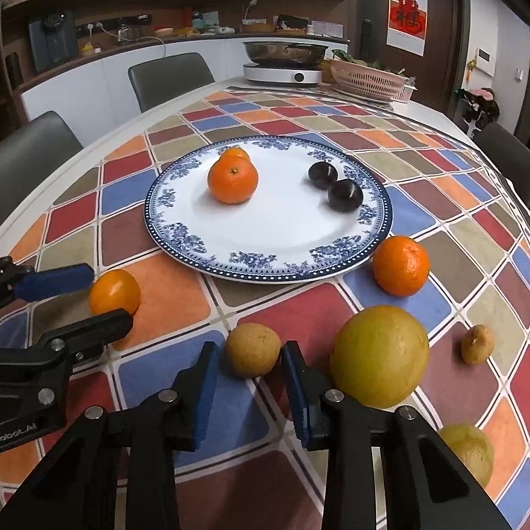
To get the orange at <401, 263> to the dark plum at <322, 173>, which way does it have to go in the frame: down or up?

up

Seen from the camera, does the orange at <401, 263> appear closer or farther than the dark plum?

closer

Camera-relative depth: does the dark plum move closer or farther to get to the tan round fruit at <251, 345>?

closer

which way does the tan round fruit at <251, 345> need to move to get to the orange at <401, 263>? left or right?

right

In the robot's view, is the tan round fruit at <251, 345> narrower than 0.014 m? Reply YES or NO.

NO

Should the orange at <401, 263> go down or up in the frame in order to reach the tan round fruit at <251, 345>?

down

